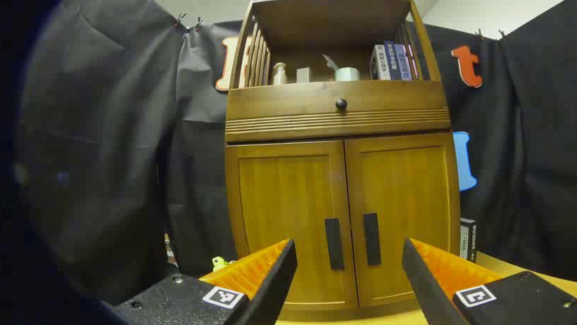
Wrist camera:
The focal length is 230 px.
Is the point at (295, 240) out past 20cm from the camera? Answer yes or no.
yes
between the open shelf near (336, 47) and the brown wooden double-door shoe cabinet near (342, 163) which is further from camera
the open shelf
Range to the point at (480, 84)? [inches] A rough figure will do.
29in
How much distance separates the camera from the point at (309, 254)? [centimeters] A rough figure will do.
47cm
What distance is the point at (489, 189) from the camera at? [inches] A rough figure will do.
29in
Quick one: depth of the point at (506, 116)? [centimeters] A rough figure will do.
67cm
